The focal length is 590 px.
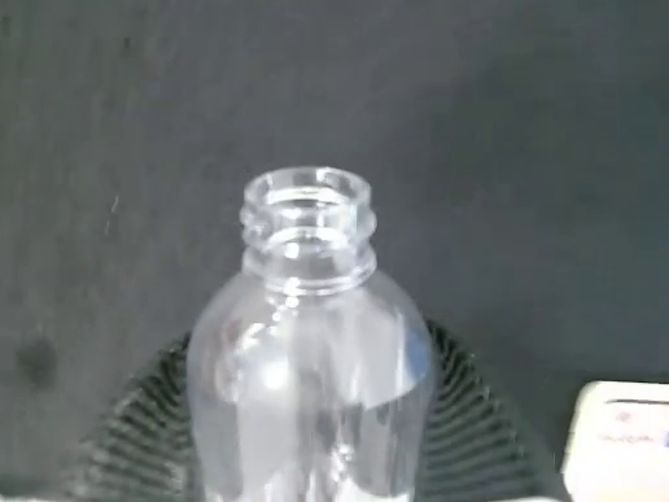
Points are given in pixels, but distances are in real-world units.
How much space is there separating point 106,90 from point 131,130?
0.53 inches

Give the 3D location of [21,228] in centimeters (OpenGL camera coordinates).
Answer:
(-9.8, 0.7, -18.7)

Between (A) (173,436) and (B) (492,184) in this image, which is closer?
(A) (173,436)

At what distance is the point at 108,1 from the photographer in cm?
17.5

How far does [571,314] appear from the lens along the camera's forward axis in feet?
0.694

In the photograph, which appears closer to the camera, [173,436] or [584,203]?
[173,436]

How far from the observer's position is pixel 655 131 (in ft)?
0.656

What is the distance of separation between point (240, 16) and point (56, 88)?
59 millimetres

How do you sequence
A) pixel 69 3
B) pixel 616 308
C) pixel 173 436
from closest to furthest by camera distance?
pixel 173 436
pixel 69 3
pixel 616 308

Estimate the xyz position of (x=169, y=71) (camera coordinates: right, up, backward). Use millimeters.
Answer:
(-50, 54, -181)

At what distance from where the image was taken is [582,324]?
21.3cm

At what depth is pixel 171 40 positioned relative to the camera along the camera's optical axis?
17.9 centimetres

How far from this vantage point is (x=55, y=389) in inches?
7.82

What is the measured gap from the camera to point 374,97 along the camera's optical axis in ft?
0.618

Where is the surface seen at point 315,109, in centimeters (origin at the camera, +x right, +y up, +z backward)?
(-0.6, 4.5, -18.8)

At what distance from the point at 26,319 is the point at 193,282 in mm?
55

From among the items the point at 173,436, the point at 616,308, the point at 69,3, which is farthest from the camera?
the point at 616,308

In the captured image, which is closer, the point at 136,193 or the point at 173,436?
the point at 173,436

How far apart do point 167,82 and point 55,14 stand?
0.118 feet

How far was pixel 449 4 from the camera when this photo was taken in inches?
7.28

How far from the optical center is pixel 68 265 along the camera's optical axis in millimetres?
190

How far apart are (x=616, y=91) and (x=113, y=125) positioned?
0.163 metres

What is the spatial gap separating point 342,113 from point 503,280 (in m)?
0.081
